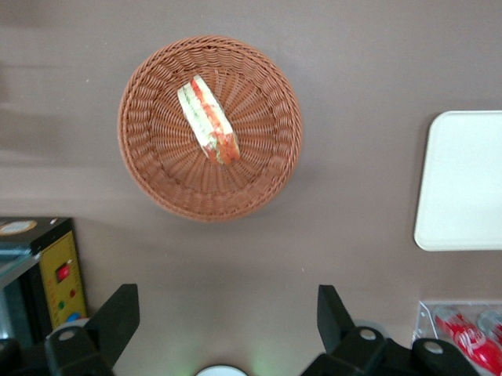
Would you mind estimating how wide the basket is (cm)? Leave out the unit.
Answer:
29.1
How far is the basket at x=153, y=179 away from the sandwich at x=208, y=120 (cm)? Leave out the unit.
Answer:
16.2
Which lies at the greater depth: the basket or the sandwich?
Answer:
basket
